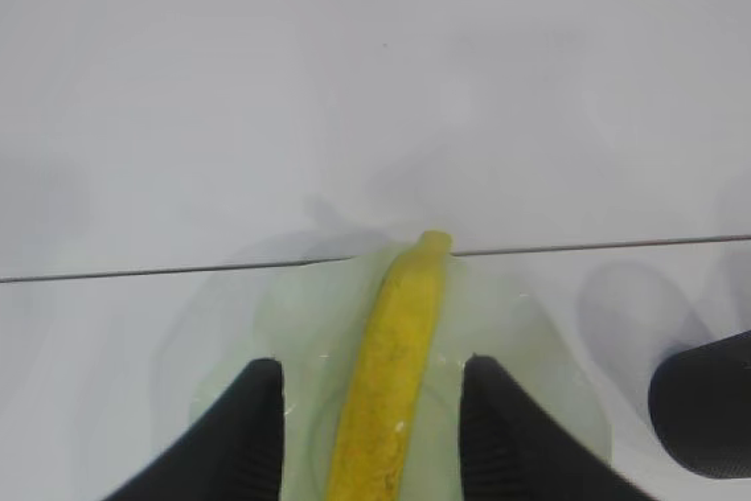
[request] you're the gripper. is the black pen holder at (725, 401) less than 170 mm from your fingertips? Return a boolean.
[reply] False
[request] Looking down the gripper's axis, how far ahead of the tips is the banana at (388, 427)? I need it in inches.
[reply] Approx. 7.3 in
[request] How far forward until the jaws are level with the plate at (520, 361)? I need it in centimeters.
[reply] Approx. 22.9 cm
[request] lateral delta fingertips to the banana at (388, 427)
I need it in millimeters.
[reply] 10 mm right
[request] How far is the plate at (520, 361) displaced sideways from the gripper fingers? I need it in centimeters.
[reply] 8.9 cm right
